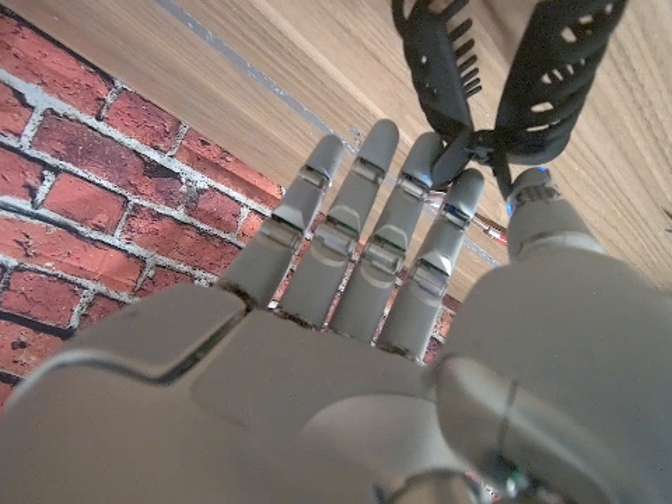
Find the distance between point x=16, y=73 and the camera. approx. 0.443 m
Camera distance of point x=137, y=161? approx. 0.523 m
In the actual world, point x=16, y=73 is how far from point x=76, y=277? approx. 0.252 m
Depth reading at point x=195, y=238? approx. 0.544 m
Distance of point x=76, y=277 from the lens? approx. 0.502 m
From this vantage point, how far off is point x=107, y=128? approx. 0.497 m
